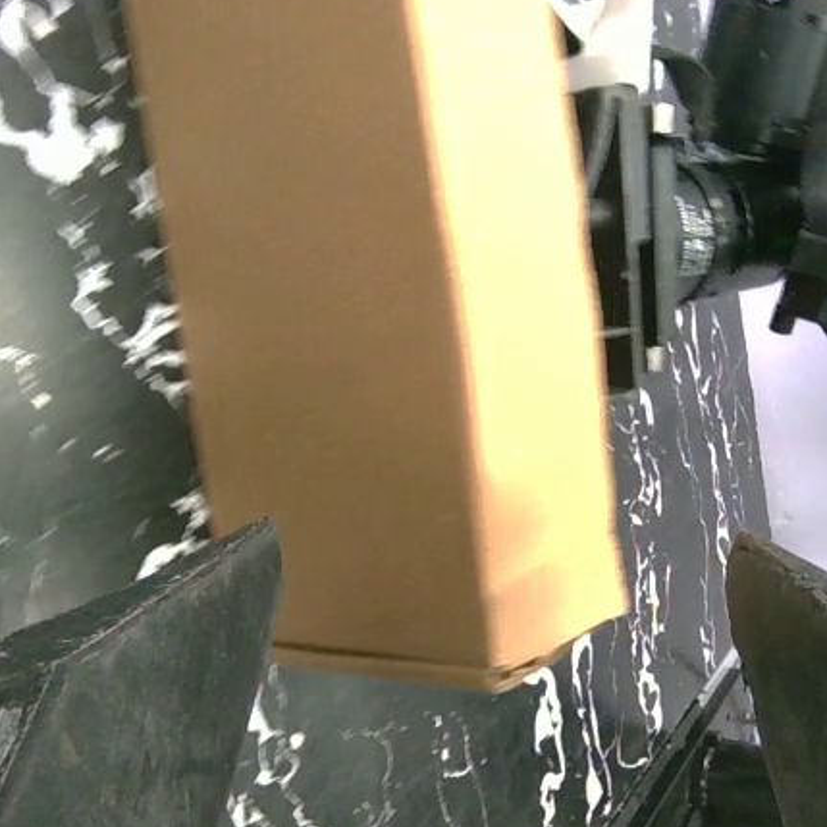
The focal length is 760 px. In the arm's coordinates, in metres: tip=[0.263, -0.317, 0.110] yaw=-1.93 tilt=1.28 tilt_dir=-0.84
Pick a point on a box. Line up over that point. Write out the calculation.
Box: pixel (371, 174)
Spot straight below the gripper: (433, 550)
Offset right in the image: about -0.018 m
Offset up in the image: about 0.077 m
Image right, in the arm's axes = (cos(yaw), sin(yaw)) = (cos(-1.93), sin(-1.93)) = (-0.352, -0.936)
Image up, in the arm's axes = (-sin(yaw), cos(yaw)) = (0.936, -0.352)
Move = offset right * image right + offset up * image up = -0.018 * (-0.352, -0.936) + 0.077 * (0.936, -0.352) = (0.078, -0.010) m
Target = tip + move = (0.263, -0.317) + (0.078, -0.010) = (0.341, -0.327) m
Length of the move = sqrt(0.078^2 + (-0.010)^2) = 0.079 m
Lined up before the move (within 0.02 m)? 0.079 >= 0.02, so no
